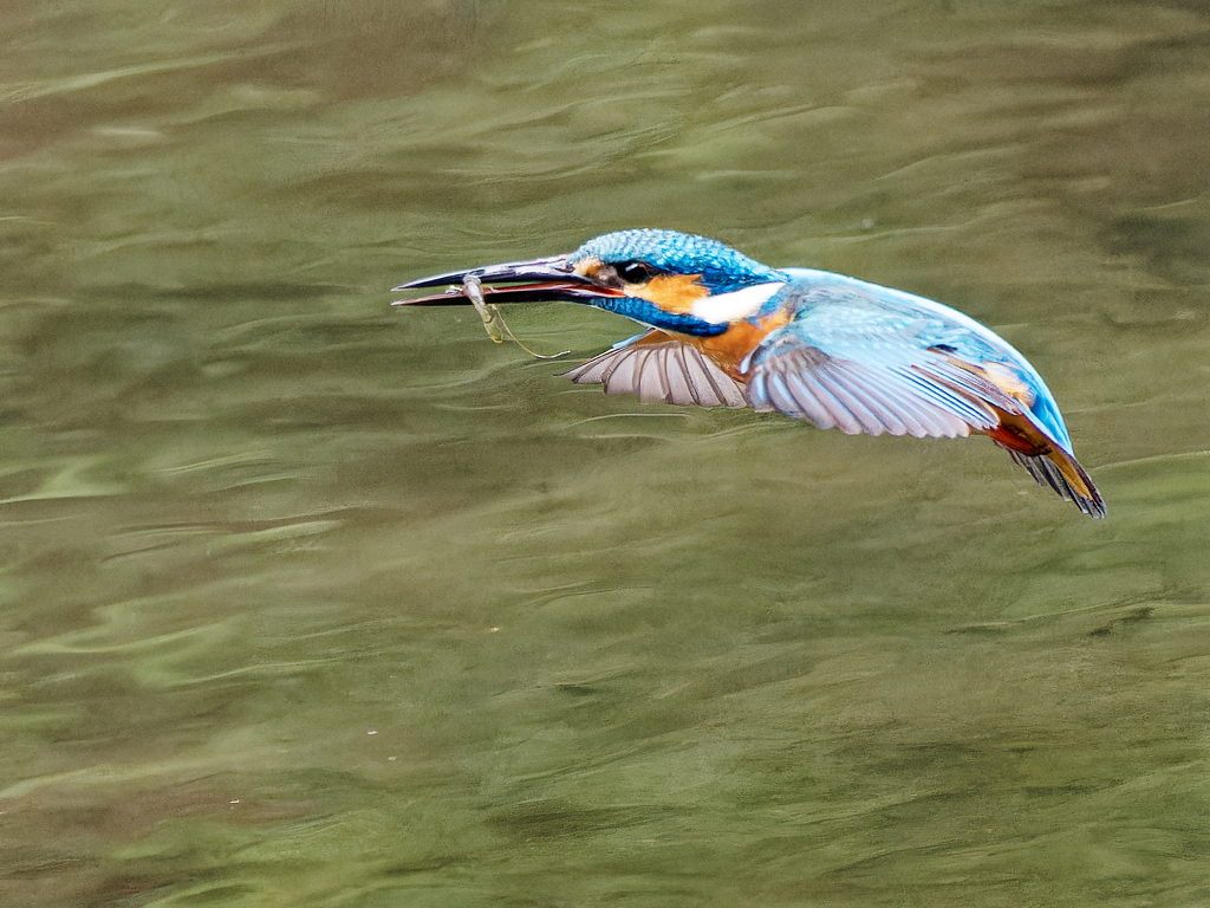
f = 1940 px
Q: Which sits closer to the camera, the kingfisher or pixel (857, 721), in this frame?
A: the kingfisher
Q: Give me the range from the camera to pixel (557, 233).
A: 48.3cm
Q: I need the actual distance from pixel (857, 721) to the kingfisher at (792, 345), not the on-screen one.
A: 12.0cm
